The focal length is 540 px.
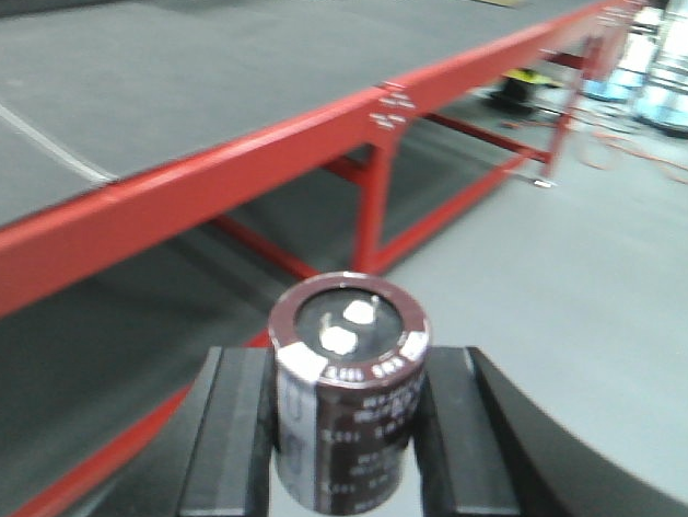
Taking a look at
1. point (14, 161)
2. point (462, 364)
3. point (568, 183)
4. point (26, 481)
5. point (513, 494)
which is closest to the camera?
point (513, 494)

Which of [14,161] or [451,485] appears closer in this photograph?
[451,485]

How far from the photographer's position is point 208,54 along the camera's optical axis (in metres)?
0.999

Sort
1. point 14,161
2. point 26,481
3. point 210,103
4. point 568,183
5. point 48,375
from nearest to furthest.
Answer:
point 14,161
point 210,103
point 26,481
point 48,375
point 568,183

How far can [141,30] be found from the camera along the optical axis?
3.490ft

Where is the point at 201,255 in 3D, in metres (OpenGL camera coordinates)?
(-0.472, 0.009, -1.803)

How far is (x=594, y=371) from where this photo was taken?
150.5 cm

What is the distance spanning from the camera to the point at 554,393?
1.442 m

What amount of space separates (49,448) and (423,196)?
1518 mm

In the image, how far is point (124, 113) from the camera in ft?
2.728

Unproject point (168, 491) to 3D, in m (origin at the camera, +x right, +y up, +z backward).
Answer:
(-0.025, -0.034, -0.081)

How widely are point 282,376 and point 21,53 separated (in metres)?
1.153

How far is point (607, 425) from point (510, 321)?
376 millimetres

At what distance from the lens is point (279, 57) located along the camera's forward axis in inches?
39.22

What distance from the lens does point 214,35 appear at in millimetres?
1023

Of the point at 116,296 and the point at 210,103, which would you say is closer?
the point at 210,103

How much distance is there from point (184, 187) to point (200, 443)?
2.209 ft

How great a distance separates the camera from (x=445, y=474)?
91mm

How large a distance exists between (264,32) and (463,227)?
3.879ft

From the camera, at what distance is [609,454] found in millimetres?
1317

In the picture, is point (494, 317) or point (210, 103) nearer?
point (210, 103)

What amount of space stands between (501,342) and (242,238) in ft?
2.965

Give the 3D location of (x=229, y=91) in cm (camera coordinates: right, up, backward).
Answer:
(-19.8, 28.9, -93.2)
